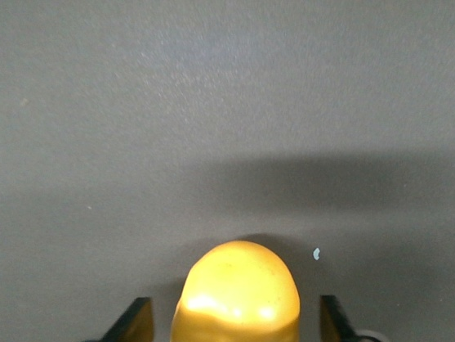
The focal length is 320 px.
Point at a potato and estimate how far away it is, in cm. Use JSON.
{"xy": [236, 315], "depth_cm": 13.3}
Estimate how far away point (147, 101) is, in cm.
15.8
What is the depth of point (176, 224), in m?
0.171
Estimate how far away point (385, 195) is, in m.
0.163
